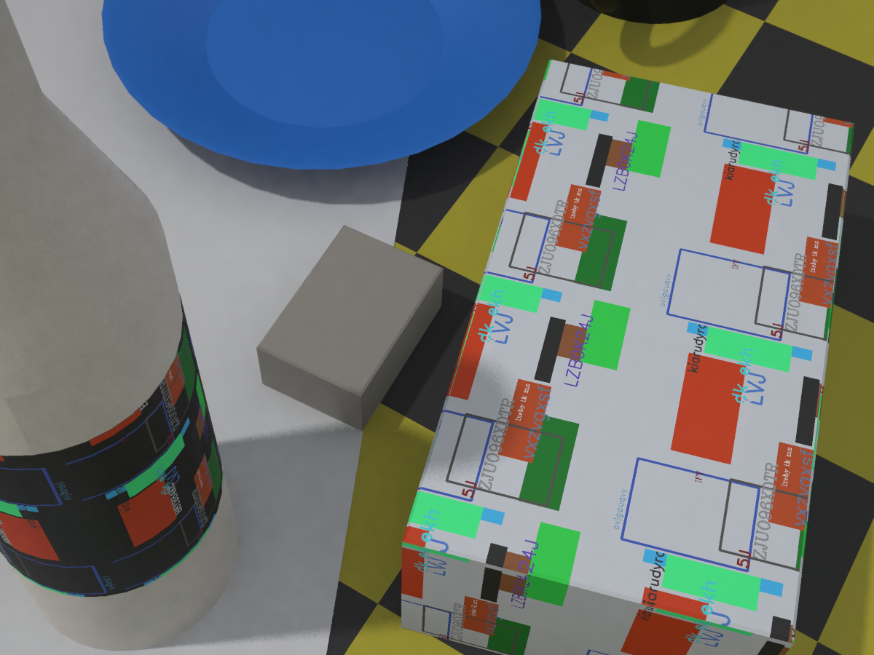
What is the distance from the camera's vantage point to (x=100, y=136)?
45.0 centimetres

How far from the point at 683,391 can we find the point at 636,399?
0.50 inches

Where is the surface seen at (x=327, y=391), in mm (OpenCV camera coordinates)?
(-32, 19, 379)

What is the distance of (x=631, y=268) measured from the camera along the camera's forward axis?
35.2cm

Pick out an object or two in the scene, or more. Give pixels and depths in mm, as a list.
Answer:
- block (351, 327): 383 mm

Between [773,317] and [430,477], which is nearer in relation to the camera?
[430,477]

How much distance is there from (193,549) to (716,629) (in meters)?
0.130

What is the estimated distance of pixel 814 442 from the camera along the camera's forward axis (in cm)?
32.3

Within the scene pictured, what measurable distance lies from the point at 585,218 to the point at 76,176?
17.1 centimetres

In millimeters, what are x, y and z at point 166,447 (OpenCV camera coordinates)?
(-59, 26, 280)

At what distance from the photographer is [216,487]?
325 millimetres

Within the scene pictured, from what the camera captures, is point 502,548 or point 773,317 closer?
point 502,548

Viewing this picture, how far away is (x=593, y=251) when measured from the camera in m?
0.354

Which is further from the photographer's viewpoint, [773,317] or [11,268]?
[773,317]

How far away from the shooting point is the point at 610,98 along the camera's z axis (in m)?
0.386

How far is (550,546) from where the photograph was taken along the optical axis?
30.6 centimetres

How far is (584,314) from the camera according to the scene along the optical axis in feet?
1.125

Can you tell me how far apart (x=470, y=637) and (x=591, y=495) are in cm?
6.2
